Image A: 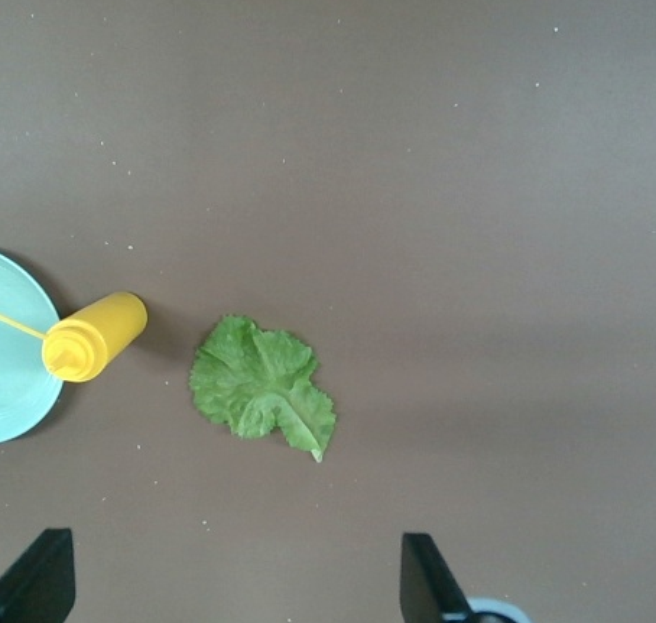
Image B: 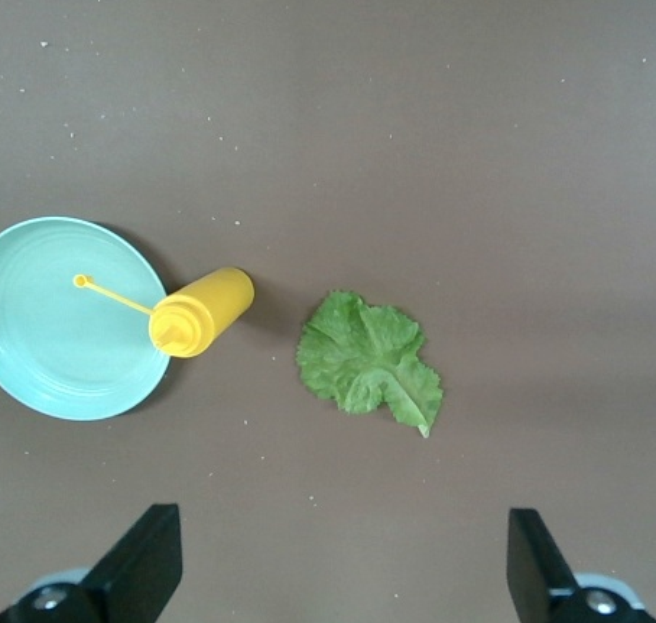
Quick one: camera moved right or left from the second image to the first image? right
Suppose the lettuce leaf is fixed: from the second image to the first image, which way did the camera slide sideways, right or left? right
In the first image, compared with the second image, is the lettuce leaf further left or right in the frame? left
